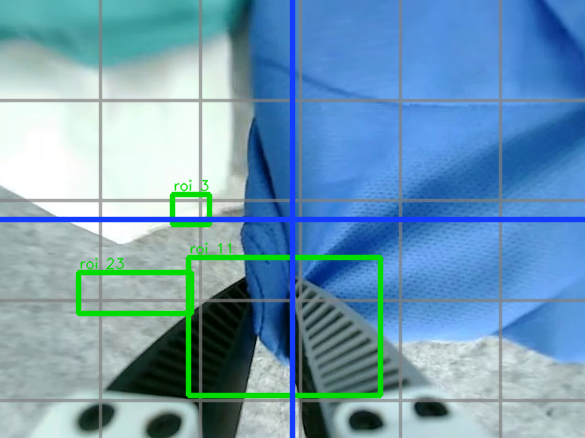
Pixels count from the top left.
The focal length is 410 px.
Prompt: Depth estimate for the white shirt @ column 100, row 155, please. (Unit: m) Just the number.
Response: 0.117

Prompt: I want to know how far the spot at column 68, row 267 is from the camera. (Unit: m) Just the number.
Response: 0.144

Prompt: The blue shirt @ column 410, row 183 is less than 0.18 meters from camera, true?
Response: Yes.

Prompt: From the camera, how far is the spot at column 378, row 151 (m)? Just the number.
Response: 0.117

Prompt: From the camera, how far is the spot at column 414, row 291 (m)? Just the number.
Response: 0.129

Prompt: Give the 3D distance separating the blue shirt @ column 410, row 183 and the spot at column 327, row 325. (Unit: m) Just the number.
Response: 0.050

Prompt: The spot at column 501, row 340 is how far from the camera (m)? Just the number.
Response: 0.161

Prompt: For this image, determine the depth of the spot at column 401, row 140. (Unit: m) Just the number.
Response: 0.117

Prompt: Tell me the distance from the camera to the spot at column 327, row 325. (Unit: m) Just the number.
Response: 0.099

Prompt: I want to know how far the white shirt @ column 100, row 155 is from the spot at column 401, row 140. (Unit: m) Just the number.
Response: 0.085

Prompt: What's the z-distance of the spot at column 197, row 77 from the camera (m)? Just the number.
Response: 0.105

